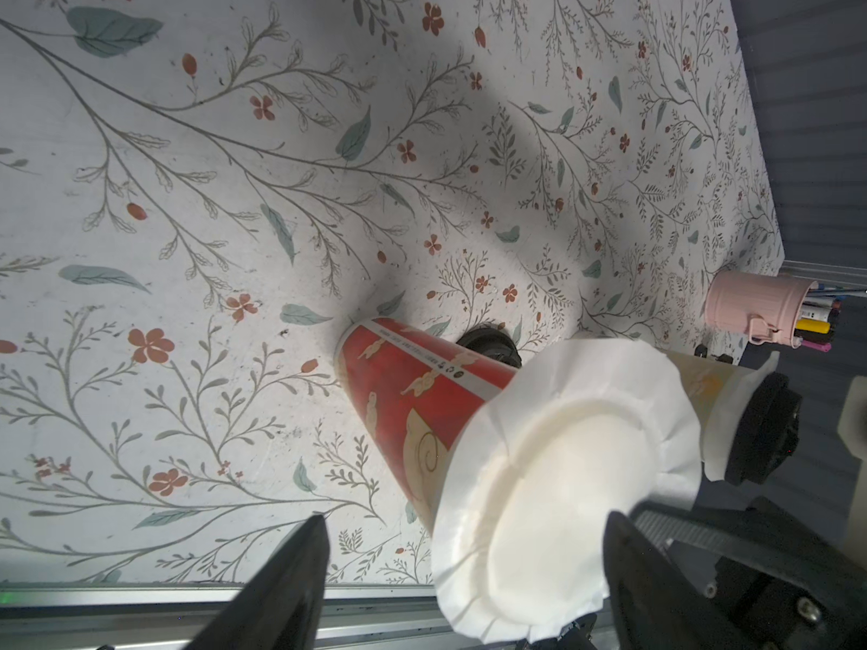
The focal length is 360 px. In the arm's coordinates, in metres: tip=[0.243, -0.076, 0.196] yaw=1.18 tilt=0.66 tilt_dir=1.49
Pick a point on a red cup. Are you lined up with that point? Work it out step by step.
Red cup: pixel (418, 382)
Going straight down, the gripper lands at: (293, 343)
Offset right in the picture ≈ 0.029 m
Offset up in the picture ≈ 0.006 m (measured parallel to the ground, though from here the point appears below the landing spot)
Picture right, in the arm's axes = (cos(yaw), sin(yaw)) = (cos(1.18), sin(1.18)) = (0.381, 0.925)
Picture up, in the arm's axes = (-sin(yaw), cos(yaw)) = (-0.925, 0.381)
Move = offset right · picture right + offset up · picture up = 0.029 · (0.381, 0.925) + 0.006 · (-0.925, 0.381) = (0.005, 0.029) m
Goal = tip + move = (0.243, -0.076) + (0.005, 0.029) = (0.248, -0.047) m
Length of the move = √(0.005² + 0.029²) = 0.029 m
Lined up (within 0.02 m)? 0.029 ≥ 0.02, so no
